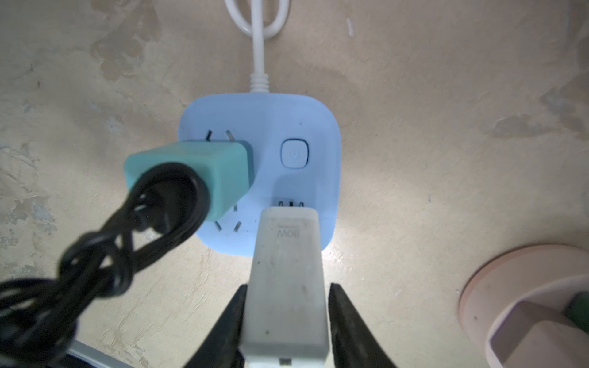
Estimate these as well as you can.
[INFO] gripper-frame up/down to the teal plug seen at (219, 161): 2.3 inches up
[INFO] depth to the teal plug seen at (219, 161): 3.2 inches
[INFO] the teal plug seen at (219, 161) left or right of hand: Left
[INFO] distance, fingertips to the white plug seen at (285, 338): 1.3 inches
